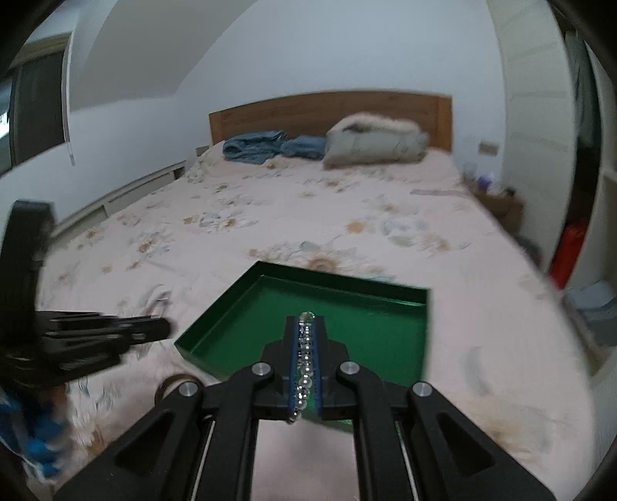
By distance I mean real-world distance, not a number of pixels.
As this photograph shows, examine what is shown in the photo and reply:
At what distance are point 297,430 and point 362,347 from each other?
132mm

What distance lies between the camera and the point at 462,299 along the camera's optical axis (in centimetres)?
32.1

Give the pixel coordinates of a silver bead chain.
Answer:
(304, 366)

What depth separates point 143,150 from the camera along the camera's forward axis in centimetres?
150.9

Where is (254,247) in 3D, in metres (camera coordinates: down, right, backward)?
(-0.026, -0.115, -0.527)

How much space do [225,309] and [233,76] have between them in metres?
1.932

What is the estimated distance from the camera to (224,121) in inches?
64.19

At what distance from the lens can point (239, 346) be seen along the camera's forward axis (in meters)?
0.299

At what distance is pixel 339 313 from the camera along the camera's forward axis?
0.339 meters

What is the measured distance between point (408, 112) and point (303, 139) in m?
0.726

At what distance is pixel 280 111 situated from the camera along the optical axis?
1.472 m

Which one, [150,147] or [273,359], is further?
[150,147]

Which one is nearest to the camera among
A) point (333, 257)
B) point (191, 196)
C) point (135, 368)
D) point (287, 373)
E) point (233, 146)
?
point (287, 373)

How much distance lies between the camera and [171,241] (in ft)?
2.011

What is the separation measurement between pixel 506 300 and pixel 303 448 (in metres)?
0.386

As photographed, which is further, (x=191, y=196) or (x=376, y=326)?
(x=191, y=196)

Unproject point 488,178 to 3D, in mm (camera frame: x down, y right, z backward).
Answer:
(-507, 1139, -1084)

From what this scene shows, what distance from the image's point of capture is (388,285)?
34.0 cm
